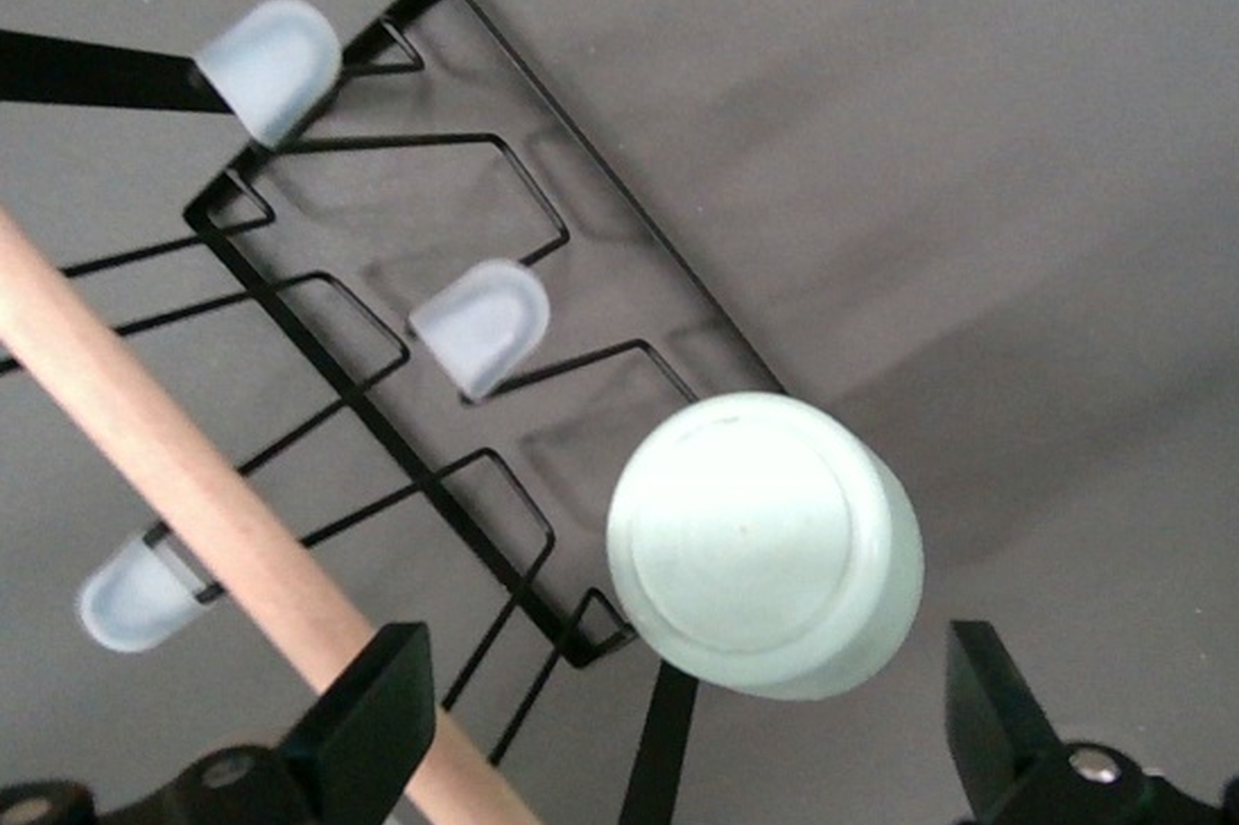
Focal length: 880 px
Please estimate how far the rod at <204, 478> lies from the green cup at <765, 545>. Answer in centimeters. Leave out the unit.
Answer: 10.0
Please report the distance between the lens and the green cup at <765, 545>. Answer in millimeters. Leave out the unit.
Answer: 162
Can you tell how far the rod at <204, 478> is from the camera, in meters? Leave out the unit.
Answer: 0.152
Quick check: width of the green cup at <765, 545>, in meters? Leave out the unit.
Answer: 0.066
